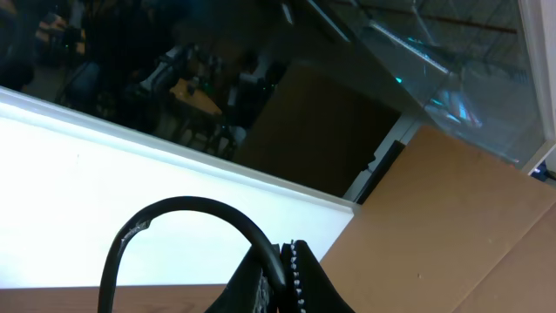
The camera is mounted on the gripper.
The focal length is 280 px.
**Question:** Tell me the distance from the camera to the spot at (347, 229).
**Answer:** Approx. 107.4 centimetres.

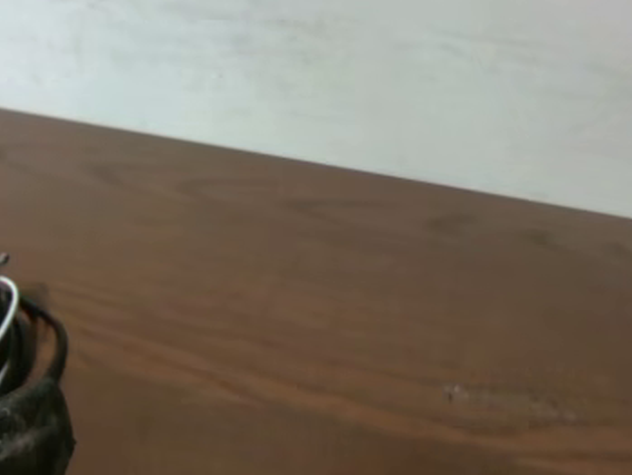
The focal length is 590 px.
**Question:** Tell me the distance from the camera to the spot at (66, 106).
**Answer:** Approx. 67.6 centimetres.

